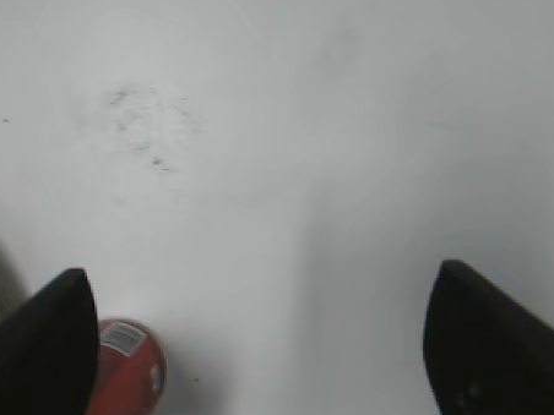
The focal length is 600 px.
distance from fingertips to the cola seen at (114, 414)? Spell it out. Sixteen centimetres
